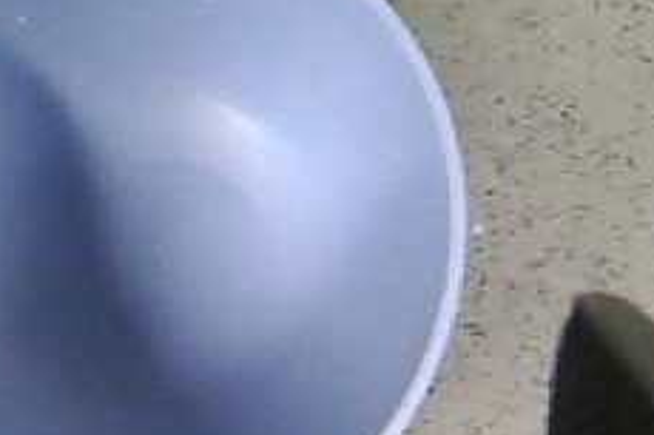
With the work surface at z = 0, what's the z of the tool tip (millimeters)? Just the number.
225
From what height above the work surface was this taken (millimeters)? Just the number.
345
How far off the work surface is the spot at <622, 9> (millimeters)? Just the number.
0
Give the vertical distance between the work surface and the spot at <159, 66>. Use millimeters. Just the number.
39
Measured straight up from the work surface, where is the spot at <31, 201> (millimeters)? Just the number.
24
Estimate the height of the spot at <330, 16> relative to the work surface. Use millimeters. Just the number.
66
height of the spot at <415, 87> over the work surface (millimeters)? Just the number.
69
